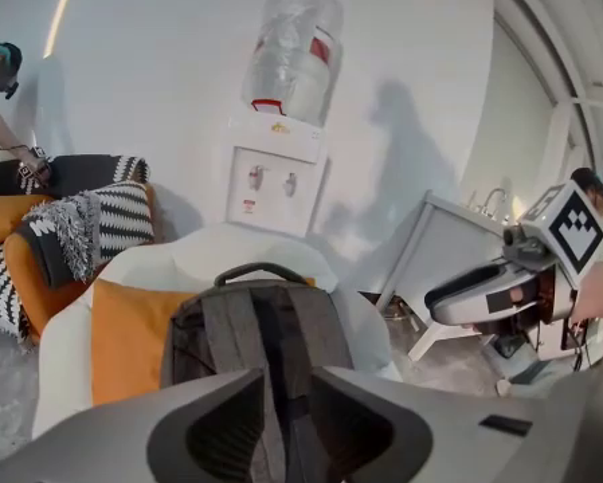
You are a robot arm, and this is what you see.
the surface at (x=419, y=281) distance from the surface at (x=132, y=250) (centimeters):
126.3
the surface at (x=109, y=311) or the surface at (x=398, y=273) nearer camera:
surface at (x=109, y=311)
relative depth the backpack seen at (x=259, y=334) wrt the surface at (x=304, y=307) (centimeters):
-6.2
